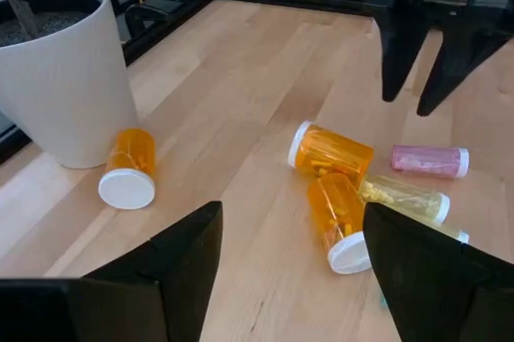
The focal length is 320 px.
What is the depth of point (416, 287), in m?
0.073
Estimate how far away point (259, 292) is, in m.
0.236
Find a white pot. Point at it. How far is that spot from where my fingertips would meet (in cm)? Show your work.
Where the fingertips would meet: pixel (293, 222), depth ≈ 11.0 cm
White pot: pixel (41, 73), depth ≈ 24.0 cm
Forward = object depth − fingertip depth = 24.0 − 11.0 = 13.0 cm
Right of the fingertips ≈ -17.7 cm
Down from the fingertips ≈ -8.9 cm
Straight-line distance = √(forward² + right² + down²) = √(13.0² + (-17.7)² + (-8.9)²) = 23.7 cm
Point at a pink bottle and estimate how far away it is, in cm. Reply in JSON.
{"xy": [431, 162], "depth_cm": 29.3}
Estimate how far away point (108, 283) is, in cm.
4.7
